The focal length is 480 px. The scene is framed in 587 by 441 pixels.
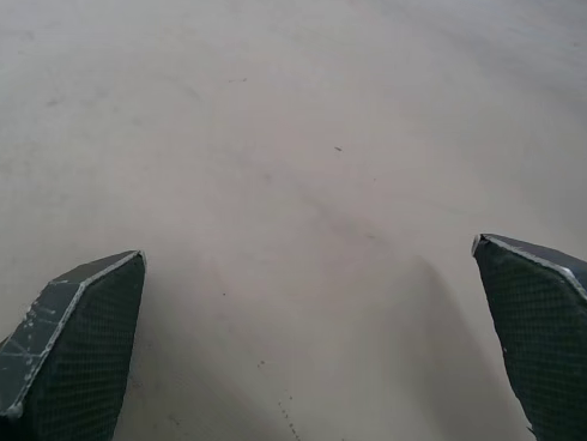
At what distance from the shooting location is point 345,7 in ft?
0.67

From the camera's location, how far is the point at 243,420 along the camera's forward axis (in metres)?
0.09

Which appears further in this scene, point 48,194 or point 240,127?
point 240,127

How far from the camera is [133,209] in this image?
0.378 ft

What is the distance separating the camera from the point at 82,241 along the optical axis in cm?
10.7

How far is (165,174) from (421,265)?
7.0 cm

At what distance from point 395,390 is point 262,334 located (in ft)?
0.10

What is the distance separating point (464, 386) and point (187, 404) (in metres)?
0.06

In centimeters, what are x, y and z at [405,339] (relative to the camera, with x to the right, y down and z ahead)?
(2.5, 2.7, 10.6)

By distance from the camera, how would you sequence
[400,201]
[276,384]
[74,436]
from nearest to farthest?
[74,436] → [276,384] → [400,201]

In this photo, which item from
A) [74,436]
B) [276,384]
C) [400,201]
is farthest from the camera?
[400,201]

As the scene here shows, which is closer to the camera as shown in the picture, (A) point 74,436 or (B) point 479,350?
(A) point 74,436

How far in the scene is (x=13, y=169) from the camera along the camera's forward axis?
115 mm

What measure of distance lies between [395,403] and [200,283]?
0.162ft

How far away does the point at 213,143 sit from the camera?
13.5 centimetres

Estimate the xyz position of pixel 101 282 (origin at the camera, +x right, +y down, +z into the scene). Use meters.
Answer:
(-0.032, 0.010, 0.076)

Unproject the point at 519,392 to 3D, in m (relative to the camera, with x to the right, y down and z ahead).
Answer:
(0.041, 0.031, 0.086)

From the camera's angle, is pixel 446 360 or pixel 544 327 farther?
pixel 446 360

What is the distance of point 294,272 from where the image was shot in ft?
0.37

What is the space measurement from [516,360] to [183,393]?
0.06 metres

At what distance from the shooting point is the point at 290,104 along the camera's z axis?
15.2 cm

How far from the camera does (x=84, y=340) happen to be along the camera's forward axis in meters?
0.07
